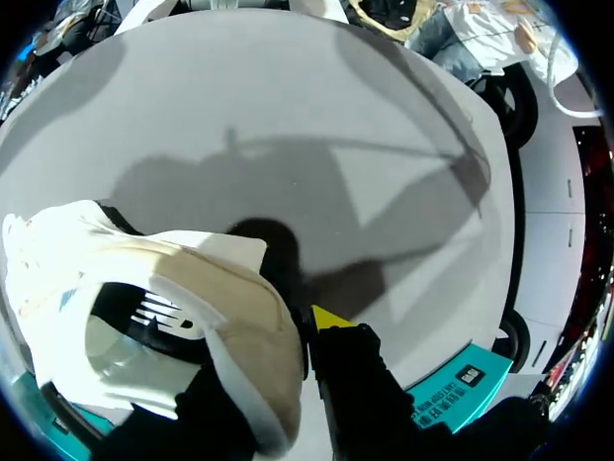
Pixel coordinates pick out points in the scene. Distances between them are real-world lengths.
The direct distance between the point at (156,160) and the point at (190,87) works out to 0.082 m.
The point at (421,192) sits 0.237 m from the camera.
Comparing the point at (190,87) with the point at (416,364), the nearer to the camera is the point at (190,87).
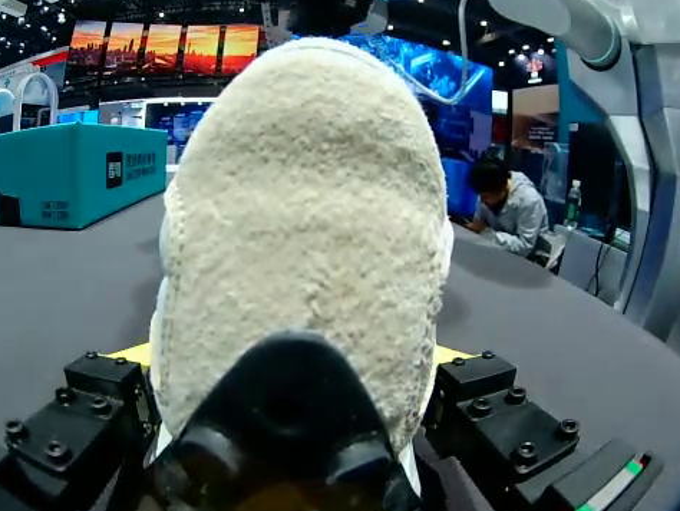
The direct distance between the point at (75,102) and the point at (479,104) works out to 5.940 m.
The point at (145,371) sits 0.067 m from the camera.
Comparing the point at (522,76) with the point at (479,104), the nearer to the camera is the point at (479,104).
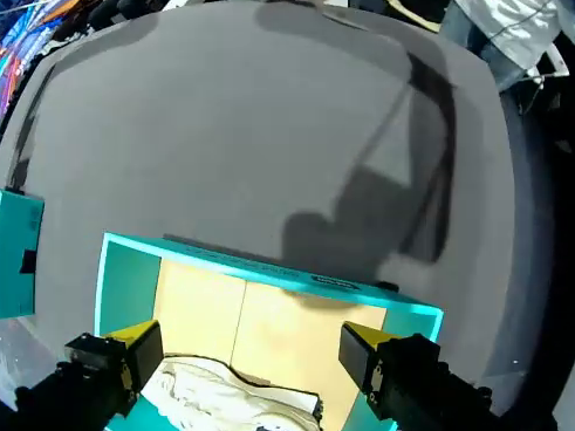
The direct distance between the point at (364,163) and the point at (197,87) works out to 0.333 m.
The point at (121,206) sits 0.374 m from the camera.
Comparing the point at (323,368) with the point at (197,87), the nearer to the camera is the point at (323,368).
